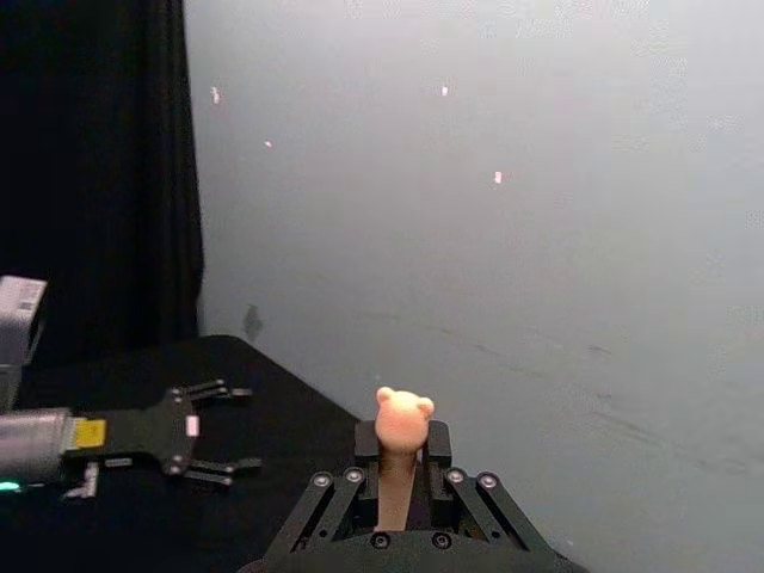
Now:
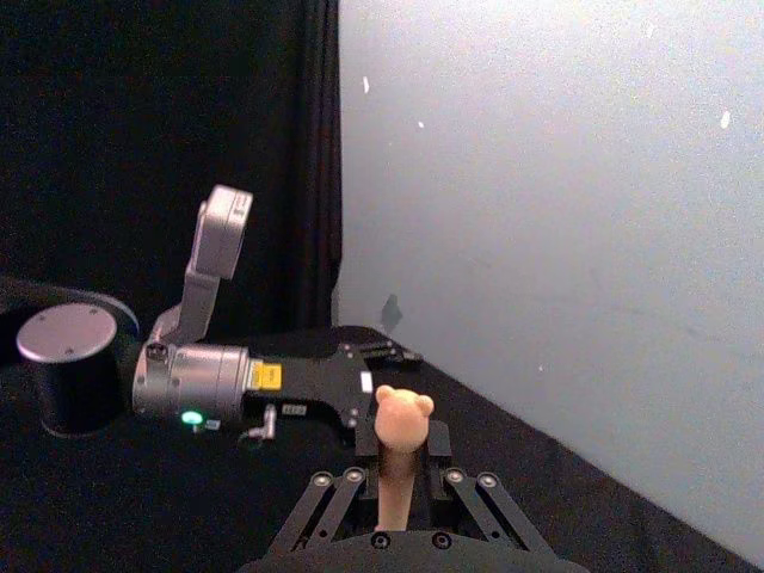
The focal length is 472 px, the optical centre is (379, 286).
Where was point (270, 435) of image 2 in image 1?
[91, 492]
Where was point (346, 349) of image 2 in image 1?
[175, 393]
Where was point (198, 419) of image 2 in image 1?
[14, 486]
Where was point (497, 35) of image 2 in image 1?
[329, 66]
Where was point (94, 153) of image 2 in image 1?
out of view
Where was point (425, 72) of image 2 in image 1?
[269, 90]
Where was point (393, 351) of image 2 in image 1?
[222, 389]
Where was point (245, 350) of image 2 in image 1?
[63, 411]
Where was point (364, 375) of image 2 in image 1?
[190, 419]
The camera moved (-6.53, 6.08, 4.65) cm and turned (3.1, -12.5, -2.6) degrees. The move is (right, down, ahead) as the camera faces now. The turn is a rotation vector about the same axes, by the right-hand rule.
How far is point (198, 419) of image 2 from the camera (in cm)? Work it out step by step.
Match in image 1: (14, 486)
Lens distortion: small
Without the rotation = (14, 486) rotated by (-3.1, 12.5, 2.6) degrees = (143, 476)
Disparity in y = 476 - 419 = 57 px
Pixels from centre = 476 - 286 = 190 px
Depth = (focal length * move down - pixels from centre * move ahead) / disparity = (472 * 6.08 - 190 * 4.65) / 57 = (2869.76 - 883.5) / 57 = 1986.26 / 57 = 34.8 cm
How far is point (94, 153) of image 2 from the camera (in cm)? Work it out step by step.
Match in image 1: out of view, so can't triangulate
Estimated depth ≈ 81.6 cm
